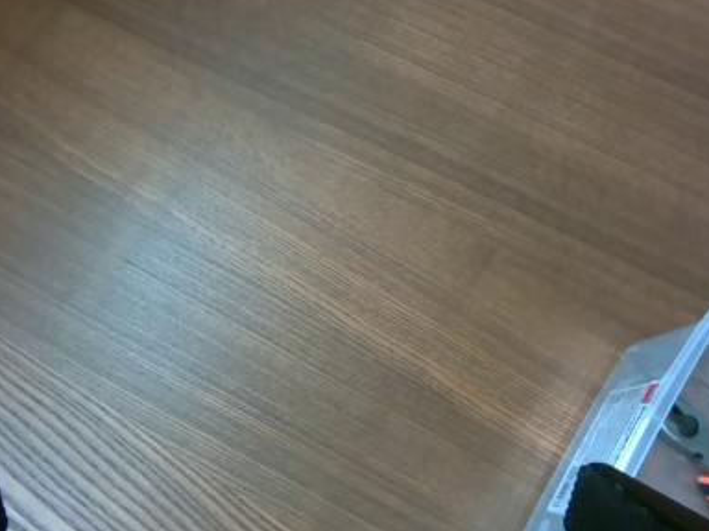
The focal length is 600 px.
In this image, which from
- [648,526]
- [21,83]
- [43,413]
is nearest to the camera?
[648,526]

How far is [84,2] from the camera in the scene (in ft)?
1.43

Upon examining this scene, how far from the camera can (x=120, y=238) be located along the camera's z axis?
0.39 metres

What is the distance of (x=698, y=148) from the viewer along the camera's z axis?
448 millimetres

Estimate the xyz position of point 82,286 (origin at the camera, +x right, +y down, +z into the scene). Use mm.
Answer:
(-181, 14, 381)

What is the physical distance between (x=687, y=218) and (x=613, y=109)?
3.60 inches

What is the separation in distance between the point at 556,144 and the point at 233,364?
0.27m

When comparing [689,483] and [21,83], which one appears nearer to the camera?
[689,483]

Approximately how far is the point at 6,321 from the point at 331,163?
0.798 ft

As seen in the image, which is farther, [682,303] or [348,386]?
[682,303]

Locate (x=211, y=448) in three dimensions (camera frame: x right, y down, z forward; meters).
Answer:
(-0.090, 0.115, 0.364)

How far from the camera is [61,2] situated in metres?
0.43

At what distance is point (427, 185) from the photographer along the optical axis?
423 millimetres

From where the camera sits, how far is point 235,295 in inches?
15.34

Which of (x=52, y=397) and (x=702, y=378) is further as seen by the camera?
(x=702, y=378)

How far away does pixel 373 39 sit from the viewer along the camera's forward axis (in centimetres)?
44.9

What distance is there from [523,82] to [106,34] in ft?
1.01

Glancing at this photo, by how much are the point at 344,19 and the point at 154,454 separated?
33.6 centimetres

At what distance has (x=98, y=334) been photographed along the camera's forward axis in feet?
1.23

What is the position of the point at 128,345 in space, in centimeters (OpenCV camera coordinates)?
(-14.7, 5.2, 37.5)

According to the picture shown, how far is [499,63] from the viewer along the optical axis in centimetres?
45.2

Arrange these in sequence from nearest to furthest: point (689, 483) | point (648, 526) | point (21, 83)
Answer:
point (648, 526)
point (689, 483)
point (21, 83)

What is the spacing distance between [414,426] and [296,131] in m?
0.22
